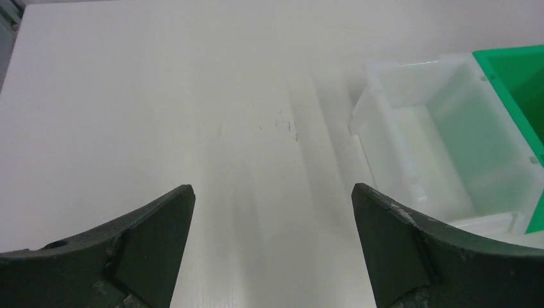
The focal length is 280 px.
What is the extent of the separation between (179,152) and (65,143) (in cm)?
12.6

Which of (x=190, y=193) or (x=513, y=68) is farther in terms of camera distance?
(x=513, y=68)

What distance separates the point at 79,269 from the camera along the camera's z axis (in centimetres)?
6.2

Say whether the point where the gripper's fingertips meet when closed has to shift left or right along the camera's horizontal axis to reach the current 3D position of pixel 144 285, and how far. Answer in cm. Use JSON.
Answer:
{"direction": "left", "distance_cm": 4.2}

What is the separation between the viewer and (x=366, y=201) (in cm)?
12.6

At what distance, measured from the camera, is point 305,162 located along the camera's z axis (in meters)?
0.307

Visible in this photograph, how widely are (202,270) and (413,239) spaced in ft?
0.720

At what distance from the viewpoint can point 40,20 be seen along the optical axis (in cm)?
37.7

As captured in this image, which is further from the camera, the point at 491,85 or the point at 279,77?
the point at 279,77

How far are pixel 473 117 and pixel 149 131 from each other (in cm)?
34.7

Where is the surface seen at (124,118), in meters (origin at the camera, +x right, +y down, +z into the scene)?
(-0.176, -0.042, 0.319)

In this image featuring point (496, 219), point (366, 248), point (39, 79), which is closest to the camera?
point (366, 248)

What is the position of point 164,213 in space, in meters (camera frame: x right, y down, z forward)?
(-0.044, 0.023, 0.109)

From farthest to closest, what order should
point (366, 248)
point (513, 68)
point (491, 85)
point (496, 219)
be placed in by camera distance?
point (513, 68)
point (491, 85)
point (496, 219)
point (366, 248)

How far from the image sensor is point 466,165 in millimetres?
298

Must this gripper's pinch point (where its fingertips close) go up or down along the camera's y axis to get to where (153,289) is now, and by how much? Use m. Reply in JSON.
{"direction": "down", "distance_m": 0.029}

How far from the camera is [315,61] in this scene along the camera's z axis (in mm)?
372

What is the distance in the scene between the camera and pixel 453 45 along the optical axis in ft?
1.317

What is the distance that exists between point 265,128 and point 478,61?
232 millimetres

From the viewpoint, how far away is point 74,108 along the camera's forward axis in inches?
12.62

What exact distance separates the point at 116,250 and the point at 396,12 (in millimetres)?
488

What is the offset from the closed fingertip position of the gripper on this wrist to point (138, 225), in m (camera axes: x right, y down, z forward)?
(-0.043, 0.004, -0.059)

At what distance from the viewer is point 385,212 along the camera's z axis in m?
0.104

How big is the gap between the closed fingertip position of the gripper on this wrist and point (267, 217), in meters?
0.138

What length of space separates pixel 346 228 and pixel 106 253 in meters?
0.242

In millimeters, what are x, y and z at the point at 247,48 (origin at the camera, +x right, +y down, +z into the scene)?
(-39, -145, 376)
